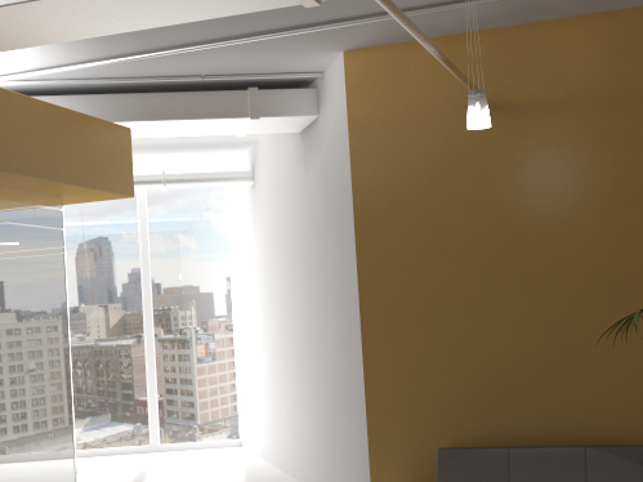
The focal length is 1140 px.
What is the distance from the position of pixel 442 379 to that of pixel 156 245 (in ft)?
29.1

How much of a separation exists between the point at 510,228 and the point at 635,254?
1.08 metres

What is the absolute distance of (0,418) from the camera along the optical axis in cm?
958

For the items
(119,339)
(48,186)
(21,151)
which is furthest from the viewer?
(119,339)

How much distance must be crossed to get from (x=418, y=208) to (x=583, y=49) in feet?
6.55

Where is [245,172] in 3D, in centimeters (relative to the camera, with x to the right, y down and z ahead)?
(-109, -98, 1626)

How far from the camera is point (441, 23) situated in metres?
10.3

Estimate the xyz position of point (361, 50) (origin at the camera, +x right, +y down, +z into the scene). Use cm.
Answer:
(37, -180, 1098)

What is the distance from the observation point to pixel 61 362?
10634mm

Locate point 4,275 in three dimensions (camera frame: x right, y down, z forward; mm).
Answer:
(-2784, 298, 9836)

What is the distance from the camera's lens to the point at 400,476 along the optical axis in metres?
10.7

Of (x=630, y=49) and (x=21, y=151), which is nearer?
(x=21, y=151)

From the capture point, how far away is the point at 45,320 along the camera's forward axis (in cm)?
1043

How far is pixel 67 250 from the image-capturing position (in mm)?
18199

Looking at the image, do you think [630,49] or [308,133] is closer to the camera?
[630,49]

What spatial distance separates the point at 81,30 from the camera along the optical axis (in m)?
7.81

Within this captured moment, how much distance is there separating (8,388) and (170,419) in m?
8.75

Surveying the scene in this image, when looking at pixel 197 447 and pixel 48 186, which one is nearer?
pixel 48 186

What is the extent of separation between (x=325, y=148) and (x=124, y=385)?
25.6ft

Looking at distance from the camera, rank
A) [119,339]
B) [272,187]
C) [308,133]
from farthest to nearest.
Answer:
[119,339]
[272,187]
[308,133]

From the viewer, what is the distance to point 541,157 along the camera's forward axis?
34.2 feet

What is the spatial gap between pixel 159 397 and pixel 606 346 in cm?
973

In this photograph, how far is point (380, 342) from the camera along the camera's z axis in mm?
10781
